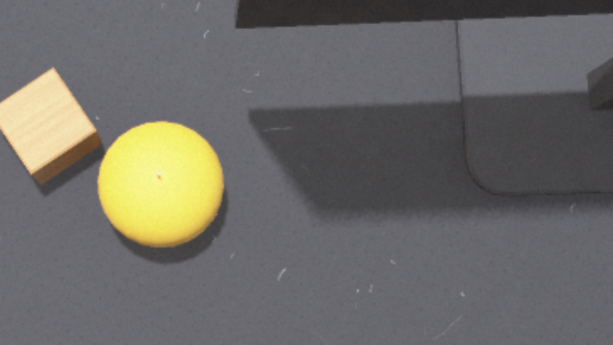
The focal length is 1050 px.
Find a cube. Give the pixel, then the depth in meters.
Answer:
[46, 127], 0.655 meters

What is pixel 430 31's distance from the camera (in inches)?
29.25

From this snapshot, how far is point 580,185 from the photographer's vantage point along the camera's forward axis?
0.727m

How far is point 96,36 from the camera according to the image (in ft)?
2.355

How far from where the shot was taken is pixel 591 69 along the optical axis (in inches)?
29.13

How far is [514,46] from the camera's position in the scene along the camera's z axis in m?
0.737

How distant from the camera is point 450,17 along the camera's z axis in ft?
1.926
